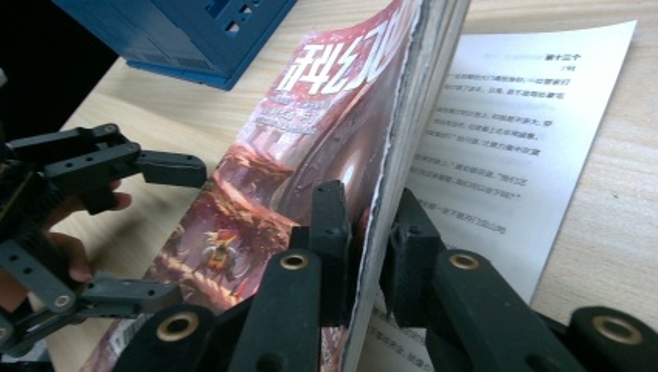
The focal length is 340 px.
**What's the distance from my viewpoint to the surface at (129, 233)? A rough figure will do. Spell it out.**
twenty-four centimetres

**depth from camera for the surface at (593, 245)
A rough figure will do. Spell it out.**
eleven centimetres

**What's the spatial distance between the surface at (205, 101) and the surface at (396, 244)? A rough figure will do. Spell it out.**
twenty-five centimetres

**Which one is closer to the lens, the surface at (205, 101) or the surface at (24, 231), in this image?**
the surface at (24, 231)

